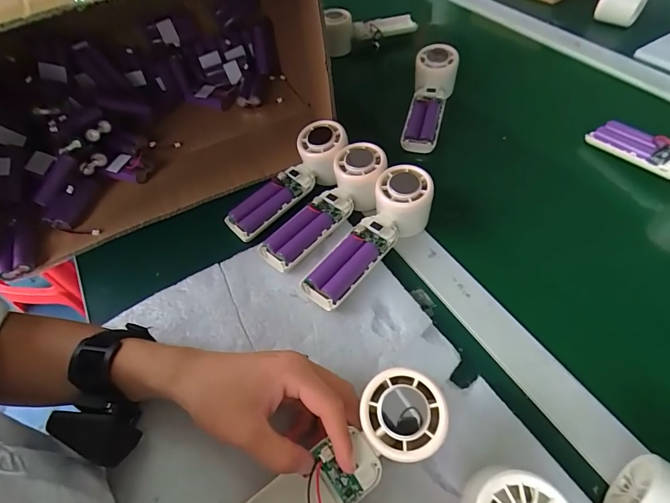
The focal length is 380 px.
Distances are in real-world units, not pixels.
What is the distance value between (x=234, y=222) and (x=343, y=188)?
12.5 cm

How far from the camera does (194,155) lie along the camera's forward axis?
20.35 inches

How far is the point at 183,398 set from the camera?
0.838 feet

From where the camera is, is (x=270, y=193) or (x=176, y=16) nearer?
(x=270, y=193)

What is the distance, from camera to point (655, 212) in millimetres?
440

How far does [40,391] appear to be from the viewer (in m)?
0.306

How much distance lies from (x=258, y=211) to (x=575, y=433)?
1.135ft

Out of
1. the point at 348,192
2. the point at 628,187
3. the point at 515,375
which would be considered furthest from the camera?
the point at 628,187

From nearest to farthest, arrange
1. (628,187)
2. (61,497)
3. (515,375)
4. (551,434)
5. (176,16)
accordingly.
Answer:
(61,497) < (551,434) < (515,375) < (628,187) < (176,16)

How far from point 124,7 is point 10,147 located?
8.84 inches

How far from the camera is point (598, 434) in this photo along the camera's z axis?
28.3 centimetres

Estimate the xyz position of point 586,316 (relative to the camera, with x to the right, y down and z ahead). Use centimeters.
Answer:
(32.3, 8.3, 49.2)

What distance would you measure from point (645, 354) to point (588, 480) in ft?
0.976

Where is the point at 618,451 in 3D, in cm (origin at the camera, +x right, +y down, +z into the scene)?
(20.3, 14.4, 27.5)

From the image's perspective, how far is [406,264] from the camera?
1.251 feet

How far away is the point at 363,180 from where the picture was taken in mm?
394

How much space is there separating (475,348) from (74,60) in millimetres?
587

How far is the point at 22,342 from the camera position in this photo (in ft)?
1.006

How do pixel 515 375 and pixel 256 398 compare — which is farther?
pixel 515 375

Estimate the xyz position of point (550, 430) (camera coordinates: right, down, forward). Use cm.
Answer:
(16.2, 13.5, 28.8)

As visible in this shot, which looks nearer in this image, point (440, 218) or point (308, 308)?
point (308, 308)

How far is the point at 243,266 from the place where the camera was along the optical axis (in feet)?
1.269

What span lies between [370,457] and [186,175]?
39.5 centimetres
